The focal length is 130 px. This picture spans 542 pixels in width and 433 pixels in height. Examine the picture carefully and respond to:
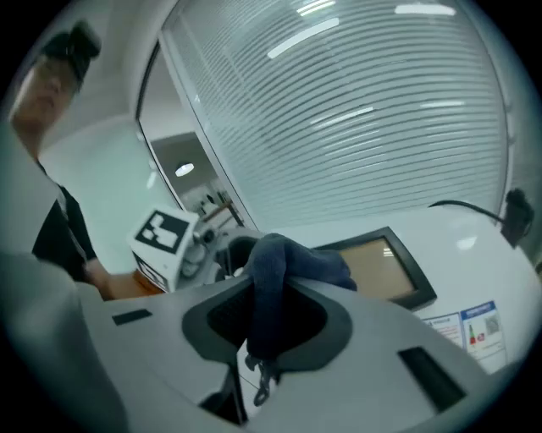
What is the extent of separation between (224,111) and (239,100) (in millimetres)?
81

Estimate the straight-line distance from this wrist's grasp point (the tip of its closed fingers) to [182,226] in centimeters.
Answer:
11.3

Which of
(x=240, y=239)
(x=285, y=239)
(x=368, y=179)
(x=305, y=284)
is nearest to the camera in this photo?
(x=305, y=284)

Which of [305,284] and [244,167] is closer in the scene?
[305,284]

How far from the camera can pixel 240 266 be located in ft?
0.735

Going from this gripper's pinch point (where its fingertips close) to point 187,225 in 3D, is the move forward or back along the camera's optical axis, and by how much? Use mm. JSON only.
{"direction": "forward", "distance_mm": 35}

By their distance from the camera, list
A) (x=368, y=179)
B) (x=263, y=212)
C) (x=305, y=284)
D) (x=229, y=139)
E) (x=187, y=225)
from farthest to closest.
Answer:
(x=263, y=212)
(x=229, y=139)
(x=368, y=179)
(x=187, y=225)
(x=305, y=284)

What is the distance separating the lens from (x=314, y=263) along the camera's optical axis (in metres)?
0.102

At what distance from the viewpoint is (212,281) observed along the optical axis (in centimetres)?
12.7

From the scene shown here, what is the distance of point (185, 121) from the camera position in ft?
4.141

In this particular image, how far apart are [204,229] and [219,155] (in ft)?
1.609

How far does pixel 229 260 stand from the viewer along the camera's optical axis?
0.193 metres

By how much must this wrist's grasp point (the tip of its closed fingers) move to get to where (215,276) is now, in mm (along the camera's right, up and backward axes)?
(-58, -20, -25)

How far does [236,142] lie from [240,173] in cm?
13.1

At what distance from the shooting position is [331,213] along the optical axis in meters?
0.432

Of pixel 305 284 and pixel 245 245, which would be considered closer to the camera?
pixel 305 284

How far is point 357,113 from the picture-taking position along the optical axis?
24.3 cm

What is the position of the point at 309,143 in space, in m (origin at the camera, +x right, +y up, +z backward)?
(0.116, 0.216, -0.354)

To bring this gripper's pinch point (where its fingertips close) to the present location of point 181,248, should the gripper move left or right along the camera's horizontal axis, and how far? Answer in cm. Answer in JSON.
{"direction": "left", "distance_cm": 9.1}

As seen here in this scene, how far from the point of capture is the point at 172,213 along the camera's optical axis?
141mm

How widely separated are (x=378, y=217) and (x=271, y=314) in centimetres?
44.1

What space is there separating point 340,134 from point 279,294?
397mm

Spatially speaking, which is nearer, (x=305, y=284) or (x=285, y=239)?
(x=305, y=284)

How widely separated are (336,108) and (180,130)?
1.806m

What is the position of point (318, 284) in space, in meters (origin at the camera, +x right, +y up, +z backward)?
(0.034, -0.051, -0.082)

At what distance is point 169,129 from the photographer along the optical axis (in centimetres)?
112.3

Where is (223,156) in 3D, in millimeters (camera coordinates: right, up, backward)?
(-214, 257, -518)
